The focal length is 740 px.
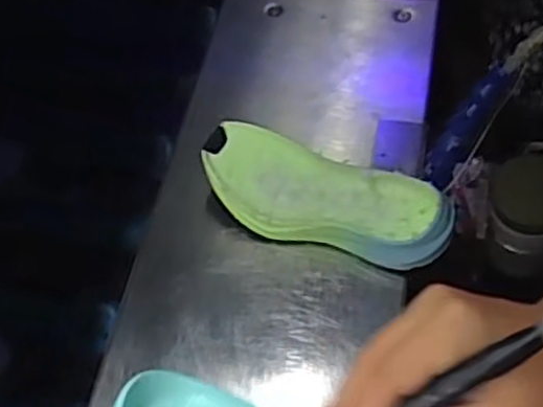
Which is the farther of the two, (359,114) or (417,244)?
(359,114)

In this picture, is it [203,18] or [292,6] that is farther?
[203,18]

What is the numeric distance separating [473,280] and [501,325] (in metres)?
0.47

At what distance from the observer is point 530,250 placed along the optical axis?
0.71m

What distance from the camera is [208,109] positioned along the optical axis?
2.333 feet

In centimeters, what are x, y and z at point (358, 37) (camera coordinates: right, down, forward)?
(9.3, -17.7, 78.1)

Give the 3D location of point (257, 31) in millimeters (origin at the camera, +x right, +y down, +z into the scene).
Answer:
(-14, -185, 797)

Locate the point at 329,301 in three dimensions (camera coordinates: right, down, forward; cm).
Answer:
(4.8, 8.2, 61.6)

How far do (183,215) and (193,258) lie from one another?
1.68 inches

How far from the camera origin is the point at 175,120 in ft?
2.82

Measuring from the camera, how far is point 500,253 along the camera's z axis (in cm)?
71.7

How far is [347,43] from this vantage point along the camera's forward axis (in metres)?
0.77

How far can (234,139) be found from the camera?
2.229 feet

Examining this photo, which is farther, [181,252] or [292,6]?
[292,6]

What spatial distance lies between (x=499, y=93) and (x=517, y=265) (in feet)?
0.78

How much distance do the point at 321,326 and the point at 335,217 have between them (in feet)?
0.32

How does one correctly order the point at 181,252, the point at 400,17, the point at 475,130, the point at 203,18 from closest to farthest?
1. the point at 475,130
2. the point at 181,252
3. the point at 400,17
4. the point at 203,18

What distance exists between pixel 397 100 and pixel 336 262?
18.9 cm

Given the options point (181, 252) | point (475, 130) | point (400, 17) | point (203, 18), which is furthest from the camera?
point (203, 18)

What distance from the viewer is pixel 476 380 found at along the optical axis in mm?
291

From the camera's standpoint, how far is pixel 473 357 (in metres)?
0.29

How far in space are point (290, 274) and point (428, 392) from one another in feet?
1.13

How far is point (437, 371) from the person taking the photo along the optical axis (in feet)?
0.96
